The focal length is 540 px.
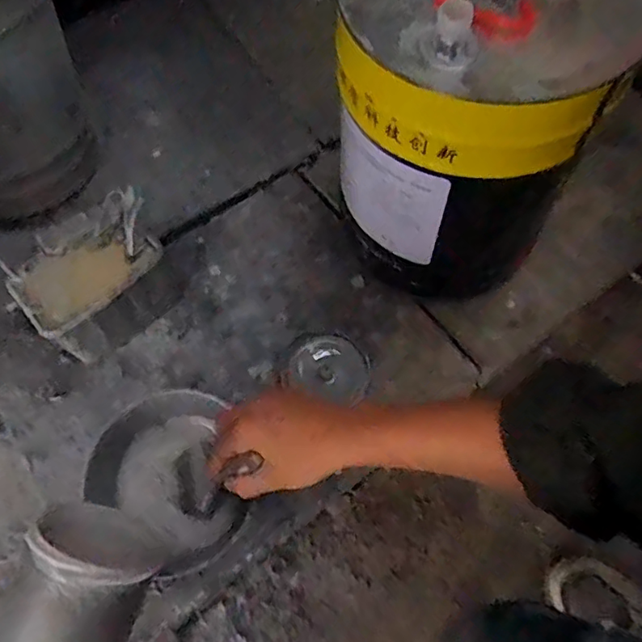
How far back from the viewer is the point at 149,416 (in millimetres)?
587

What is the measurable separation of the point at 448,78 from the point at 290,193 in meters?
0.380

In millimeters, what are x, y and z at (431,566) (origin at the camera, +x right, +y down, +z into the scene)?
(124, 275, 628)

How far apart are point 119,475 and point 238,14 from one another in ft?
2.322

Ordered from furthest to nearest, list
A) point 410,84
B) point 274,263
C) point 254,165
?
point 254,165 > point 274,263 > point 410,84

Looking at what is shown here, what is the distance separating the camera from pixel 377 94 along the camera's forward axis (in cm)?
44.3

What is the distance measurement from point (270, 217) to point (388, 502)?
400 mm

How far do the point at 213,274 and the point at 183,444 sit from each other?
230 millimetres

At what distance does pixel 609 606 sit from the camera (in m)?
0.554

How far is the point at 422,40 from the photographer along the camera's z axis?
420mm

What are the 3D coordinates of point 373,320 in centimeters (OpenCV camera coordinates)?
(6.5, -0.1, 67.7)

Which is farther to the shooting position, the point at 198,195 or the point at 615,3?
the point at 198,195

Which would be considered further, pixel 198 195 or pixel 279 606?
pixel 198 195

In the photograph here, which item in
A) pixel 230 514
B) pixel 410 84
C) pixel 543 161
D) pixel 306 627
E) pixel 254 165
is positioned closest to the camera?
pixel 410 84

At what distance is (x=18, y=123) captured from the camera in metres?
0.652

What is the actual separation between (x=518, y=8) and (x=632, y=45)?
112mm

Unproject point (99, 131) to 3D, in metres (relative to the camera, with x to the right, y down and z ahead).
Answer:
(-0.338, -0.290, 0.813)

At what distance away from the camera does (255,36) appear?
0.831 metres

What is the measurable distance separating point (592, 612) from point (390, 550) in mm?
207

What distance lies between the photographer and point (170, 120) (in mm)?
811

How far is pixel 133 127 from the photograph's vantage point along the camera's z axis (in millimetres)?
816

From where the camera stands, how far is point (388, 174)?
51.4 centimetres

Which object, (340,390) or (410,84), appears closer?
(410,84)
